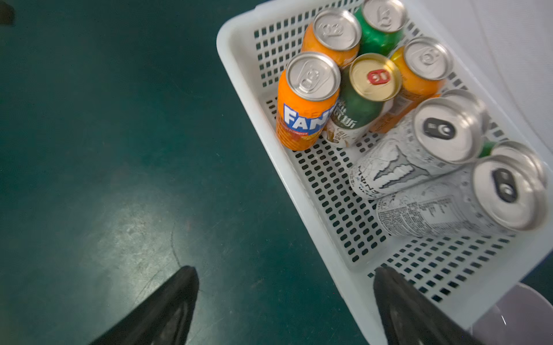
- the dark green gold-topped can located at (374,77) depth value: 8.3 in
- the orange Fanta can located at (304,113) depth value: 8.0 in
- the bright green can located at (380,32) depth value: 9.3 in
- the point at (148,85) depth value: 12.6 in
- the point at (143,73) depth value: 12.8 in
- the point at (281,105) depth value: 8.6 in
